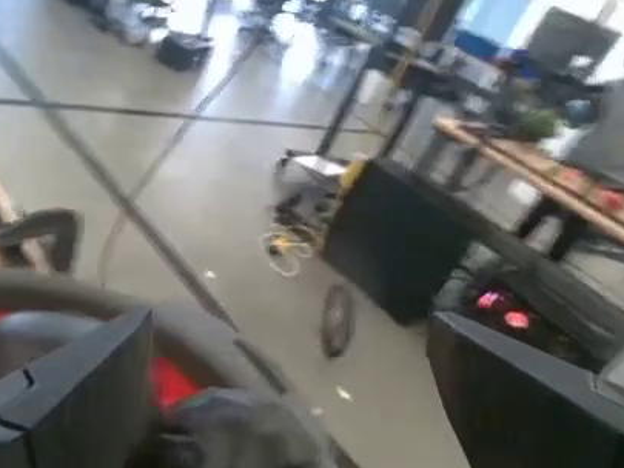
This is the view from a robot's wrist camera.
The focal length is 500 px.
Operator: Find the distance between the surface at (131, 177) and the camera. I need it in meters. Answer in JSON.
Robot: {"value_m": 2.49}
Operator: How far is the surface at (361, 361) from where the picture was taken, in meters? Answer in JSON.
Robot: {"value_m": 2.09}
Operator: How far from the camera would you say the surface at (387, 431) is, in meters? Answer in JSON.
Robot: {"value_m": 1.83}
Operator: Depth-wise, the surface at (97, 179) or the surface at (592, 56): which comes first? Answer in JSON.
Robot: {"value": "surface at (97, 179)"}
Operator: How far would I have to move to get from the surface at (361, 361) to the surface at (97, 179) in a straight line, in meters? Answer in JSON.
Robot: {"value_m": 1.50}
